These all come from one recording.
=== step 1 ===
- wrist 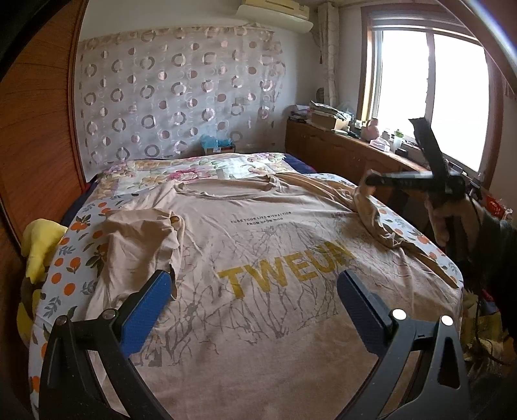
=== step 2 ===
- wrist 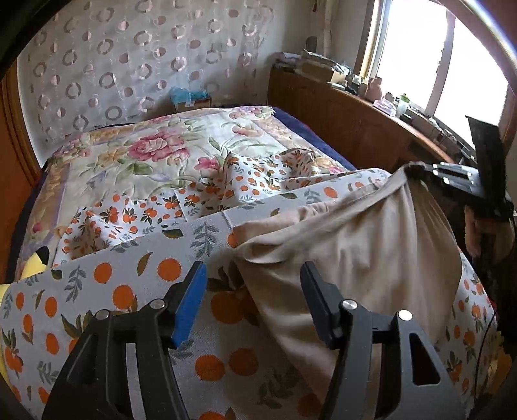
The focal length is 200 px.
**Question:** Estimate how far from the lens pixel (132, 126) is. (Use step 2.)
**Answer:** ~84.5 cm.

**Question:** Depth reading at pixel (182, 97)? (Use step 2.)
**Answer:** ~132.1 cm.

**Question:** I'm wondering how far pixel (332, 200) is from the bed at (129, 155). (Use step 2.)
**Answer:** ~78.4 cm.

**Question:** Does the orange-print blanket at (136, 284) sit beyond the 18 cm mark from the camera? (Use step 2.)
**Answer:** Nope.

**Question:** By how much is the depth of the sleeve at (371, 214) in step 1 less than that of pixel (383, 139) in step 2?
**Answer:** 72.9 cm.

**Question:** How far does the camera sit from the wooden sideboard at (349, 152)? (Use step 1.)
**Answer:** ~145.2 cm.

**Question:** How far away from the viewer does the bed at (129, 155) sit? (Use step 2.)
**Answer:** ~67.5 cm.

